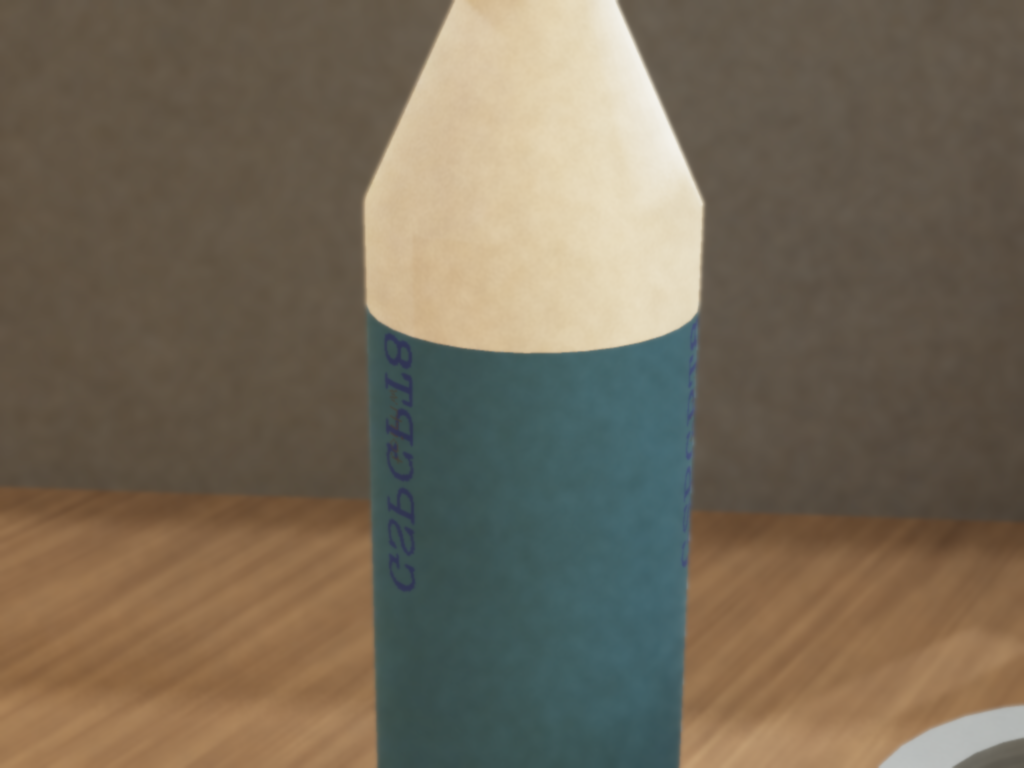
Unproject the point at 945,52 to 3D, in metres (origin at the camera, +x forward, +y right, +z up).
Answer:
(0.470, 0.113, 0.086)

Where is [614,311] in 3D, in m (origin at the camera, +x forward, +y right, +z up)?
(0.305, 0.017, 0.012)

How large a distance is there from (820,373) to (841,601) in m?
0.069

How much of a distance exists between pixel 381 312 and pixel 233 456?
217 mm

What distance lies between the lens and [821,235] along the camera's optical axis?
0.489 metres

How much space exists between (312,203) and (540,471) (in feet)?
0.674

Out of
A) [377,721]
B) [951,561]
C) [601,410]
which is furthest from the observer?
[951,561]

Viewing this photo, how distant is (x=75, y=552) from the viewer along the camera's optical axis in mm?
491

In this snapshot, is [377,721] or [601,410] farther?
[377,721]

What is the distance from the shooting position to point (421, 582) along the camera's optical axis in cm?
32.6

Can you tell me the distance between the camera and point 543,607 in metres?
0.320

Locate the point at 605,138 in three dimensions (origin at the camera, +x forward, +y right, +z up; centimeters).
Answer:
(30.2, 1.6, 4.1)

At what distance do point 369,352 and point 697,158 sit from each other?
0.182 metres

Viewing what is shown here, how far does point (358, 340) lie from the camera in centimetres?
51.0

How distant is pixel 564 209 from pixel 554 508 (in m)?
0.053

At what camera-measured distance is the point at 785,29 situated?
0.471 m

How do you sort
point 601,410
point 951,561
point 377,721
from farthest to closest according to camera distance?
point 951,561
point 377,721
point 601,410

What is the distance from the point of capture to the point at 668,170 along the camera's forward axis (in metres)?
0.311

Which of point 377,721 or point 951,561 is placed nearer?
point 377,721

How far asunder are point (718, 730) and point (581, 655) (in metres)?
0.092

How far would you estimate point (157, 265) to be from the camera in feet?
1.661

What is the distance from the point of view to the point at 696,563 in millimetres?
487
